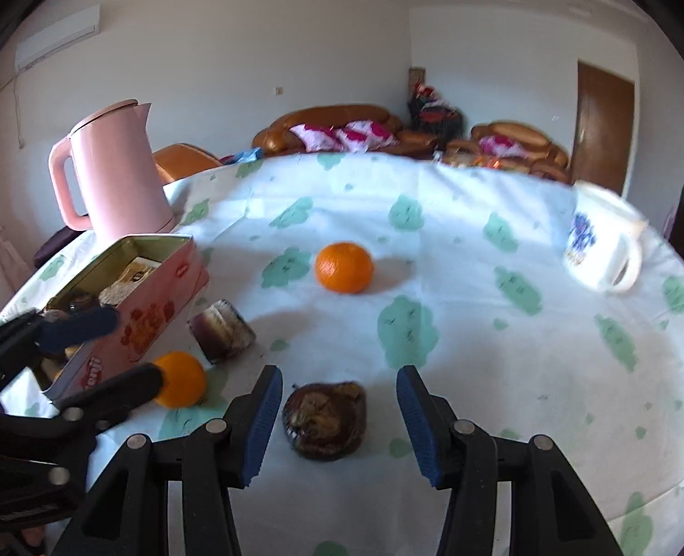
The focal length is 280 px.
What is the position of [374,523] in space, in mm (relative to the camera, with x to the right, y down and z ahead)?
(16, 112, 91)

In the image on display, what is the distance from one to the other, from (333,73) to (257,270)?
137.25 inches

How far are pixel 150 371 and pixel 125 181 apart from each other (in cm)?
34.4

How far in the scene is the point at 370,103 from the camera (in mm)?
3285

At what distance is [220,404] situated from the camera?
14.8cm

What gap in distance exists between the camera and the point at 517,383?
5.73 inches

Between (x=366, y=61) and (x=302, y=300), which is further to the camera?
(x=366, y=61)

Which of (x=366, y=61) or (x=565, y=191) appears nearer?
(x=565, y=191)

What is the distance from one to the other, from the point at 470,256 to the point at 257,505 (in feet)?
0.907

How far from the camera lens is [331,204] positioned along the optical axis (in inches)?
14.39

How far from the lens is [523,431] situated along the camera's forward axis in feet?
0.388

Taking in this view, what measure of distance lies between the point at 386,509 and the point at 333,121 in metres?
3.130

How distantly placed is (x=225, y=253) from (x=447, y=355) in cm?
25.3

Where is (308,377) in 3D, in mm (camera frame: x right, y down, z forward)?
(-21, 61, 165)

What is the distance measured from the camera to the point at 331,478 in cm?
11.2

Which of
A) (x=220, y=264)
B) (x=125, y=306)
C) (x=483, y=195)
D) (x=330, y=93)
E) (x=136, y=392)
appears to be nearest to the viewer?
(x=136, y=392)

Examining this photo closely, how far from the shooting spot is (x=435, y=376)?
159 mm

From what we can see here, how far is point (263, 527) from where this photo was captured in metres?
0.089

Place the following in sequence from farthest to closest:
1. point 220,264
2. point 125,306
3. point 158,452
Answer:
point 220,264, point 125,306, point 158,452

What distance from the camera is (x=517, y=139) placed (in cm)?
269.8

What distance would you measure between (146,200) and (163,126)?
7.314ft

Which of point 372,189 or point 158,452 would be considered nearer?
point 158,452

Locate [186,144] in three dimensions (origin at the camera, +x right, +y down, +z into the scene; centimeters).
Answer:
(-84.1, -74.9, 124.3)
